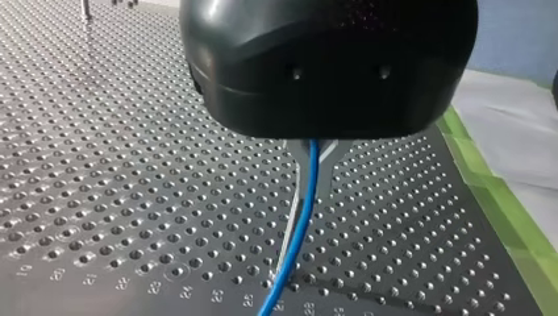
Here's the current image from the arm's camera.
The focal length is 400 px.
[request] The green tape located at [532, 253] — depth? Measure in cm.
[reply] 34.7
